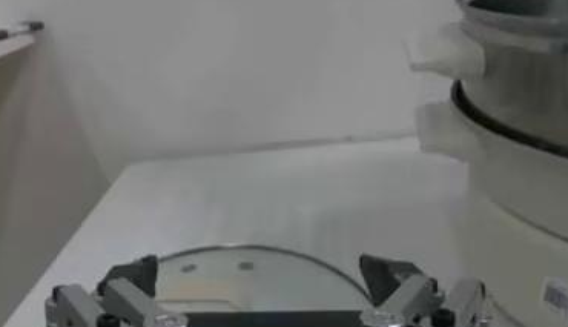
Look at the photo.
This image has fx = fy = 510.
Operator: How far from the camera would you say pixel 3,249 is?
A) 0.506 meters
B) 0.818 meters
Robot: B
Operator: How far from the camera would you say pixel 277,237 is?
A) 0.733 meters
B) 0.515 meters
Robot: B
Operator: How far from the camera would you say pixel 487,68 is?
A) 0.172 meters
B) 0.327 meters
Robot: B
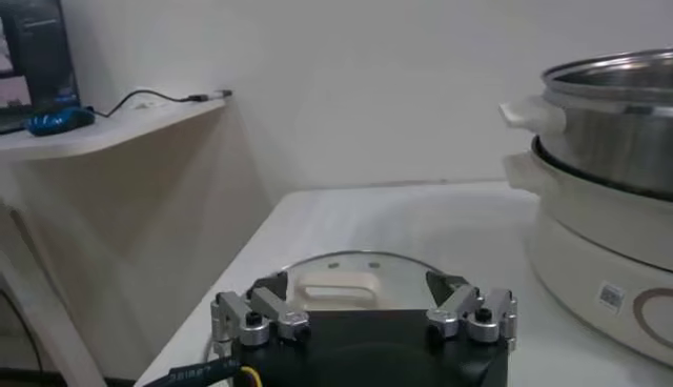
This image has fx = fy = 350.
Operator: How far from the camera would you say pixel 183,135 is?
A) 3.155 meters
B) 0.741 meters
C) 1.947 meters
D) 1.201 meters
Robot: B
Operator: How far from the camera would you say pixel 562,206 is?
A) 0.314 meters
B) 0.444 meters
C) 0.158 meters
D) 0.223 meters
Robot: A
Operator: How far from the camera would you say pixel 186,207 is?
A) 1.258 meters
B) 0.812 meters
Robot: B
